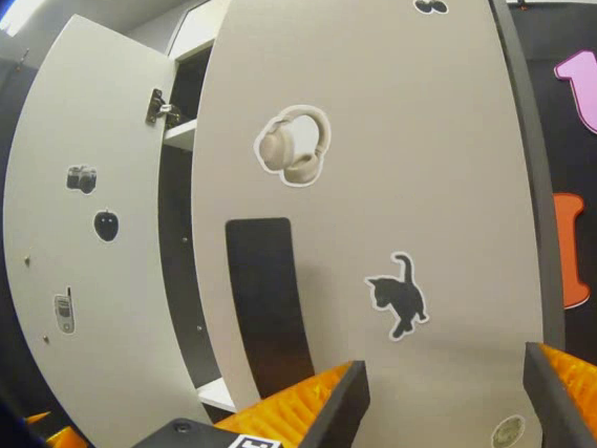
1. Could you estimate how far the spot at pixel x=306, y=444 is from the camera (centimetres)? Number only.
8.4
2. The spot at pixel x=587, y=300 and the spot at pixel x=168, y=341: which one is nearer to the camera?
spot at pixel x=168, y=341
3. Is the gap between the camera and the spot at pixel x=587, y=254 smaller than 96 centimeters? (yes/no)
Yes
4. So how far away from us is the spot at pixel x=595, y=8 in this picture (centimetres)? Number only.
54.2
